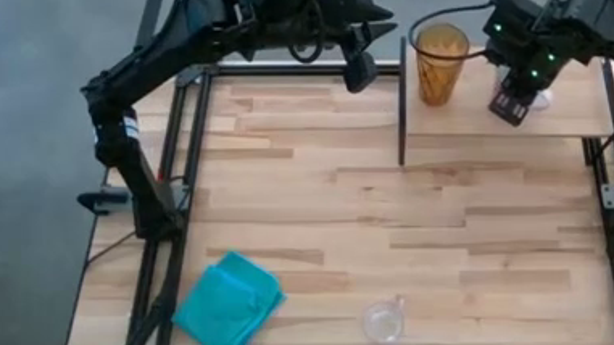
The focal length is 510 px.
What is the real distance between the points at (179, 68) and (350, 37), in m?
0.208
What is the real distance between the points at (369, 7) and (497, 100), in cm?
27.9
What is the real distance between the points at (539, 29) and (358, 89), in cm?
24.9
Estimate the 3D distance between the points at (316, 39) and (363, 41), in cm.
6.0
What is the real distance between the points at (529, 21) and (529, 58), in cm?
7.3
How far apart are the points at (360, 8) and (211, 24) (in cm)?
16.6
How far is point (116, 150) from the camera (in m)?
0.670
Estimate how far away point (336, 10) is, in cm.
60.1
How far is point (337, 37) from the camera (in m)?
0.644
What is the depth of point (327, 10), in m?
0.609
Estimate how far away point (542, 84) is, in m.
0.794
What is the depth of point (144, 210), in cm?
88.3
